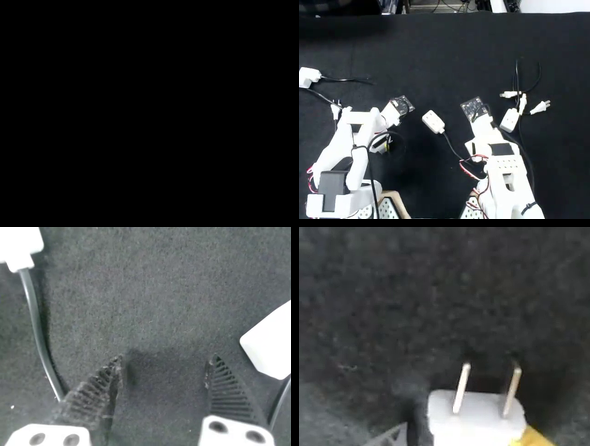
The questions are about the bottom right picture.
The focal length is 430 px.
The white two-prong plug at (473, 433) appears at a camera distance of 11.6 centimeters.
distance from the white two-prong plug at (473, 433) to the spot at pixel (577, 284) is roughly 4.8 centimeters
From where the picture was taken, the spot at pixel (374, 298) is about 11.4 centimeters away.
